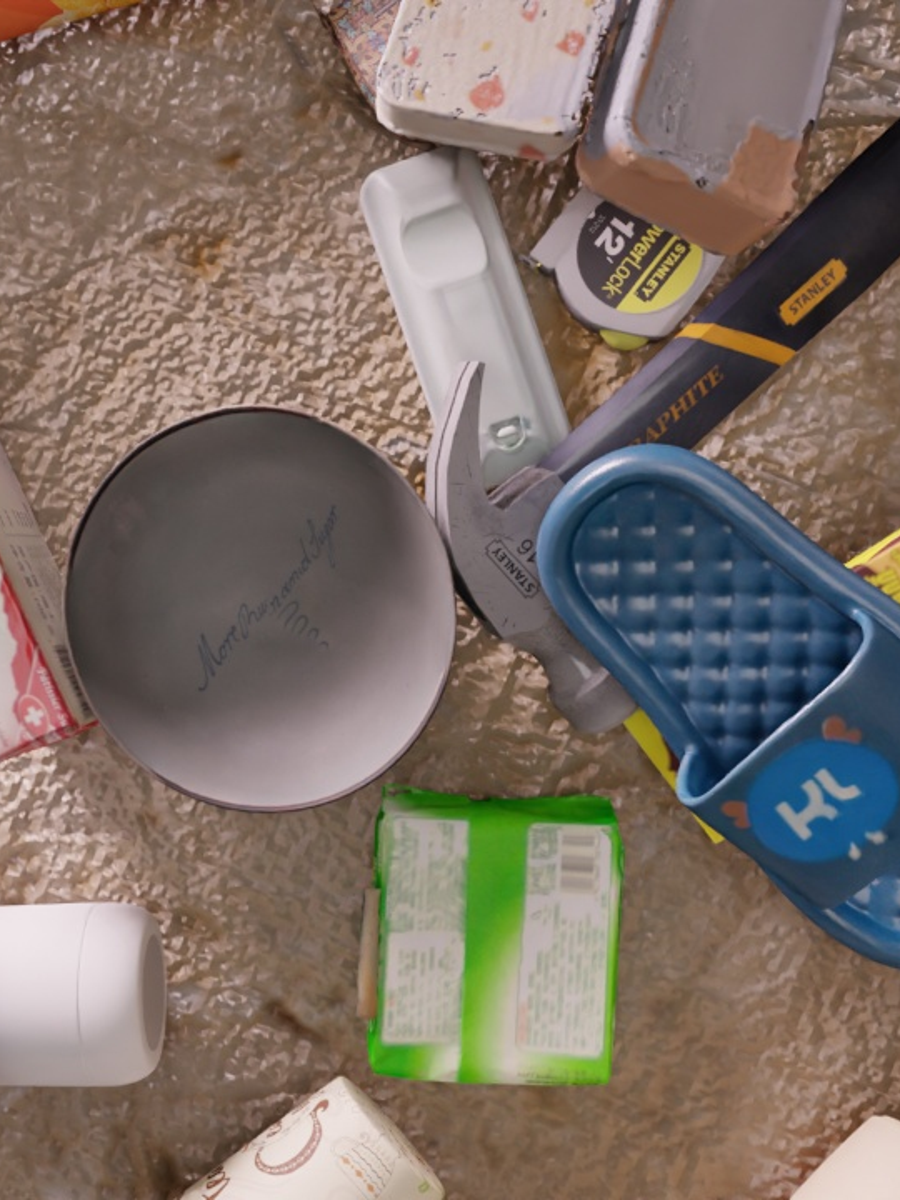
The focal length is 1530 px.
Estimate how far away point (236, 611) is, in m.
0.56
